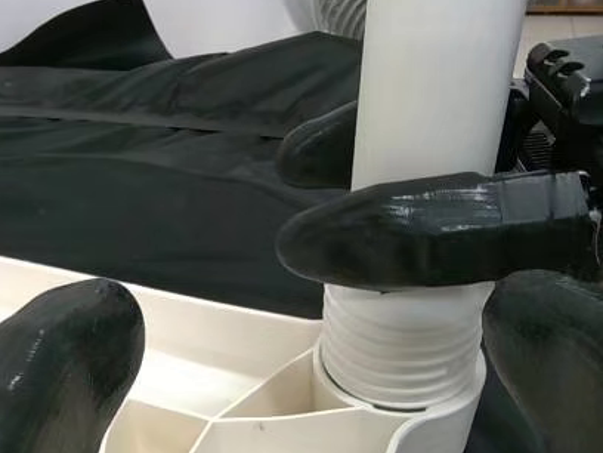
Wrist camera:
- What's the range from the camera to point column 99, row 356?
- It's about 0.081 meters away.
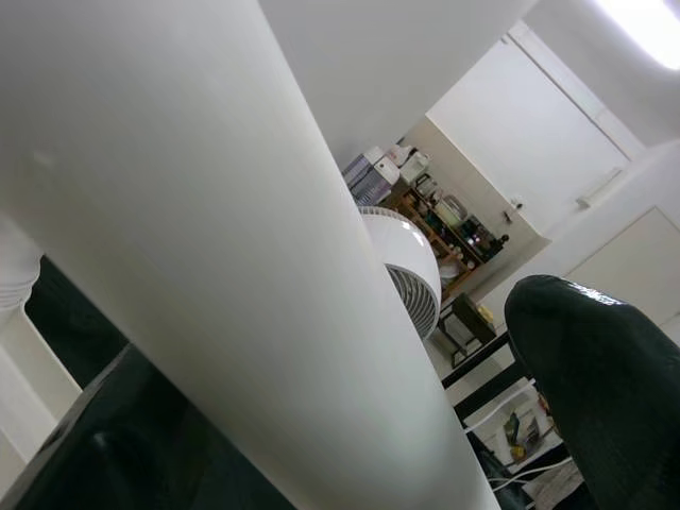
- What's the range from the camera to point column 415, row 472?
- It's about 0.066 meters away.
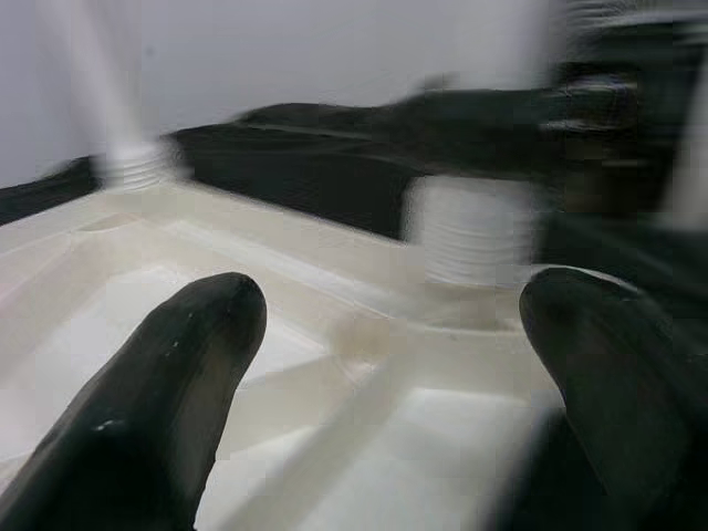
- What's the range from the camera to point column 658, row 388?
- It's about 0.061 meters away.
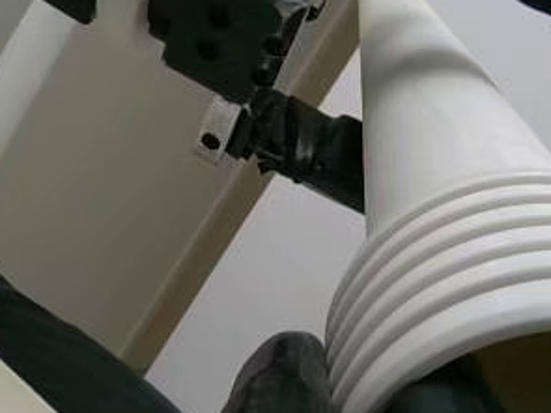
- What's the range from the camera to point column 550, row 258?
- It's about 0.066 meters away.
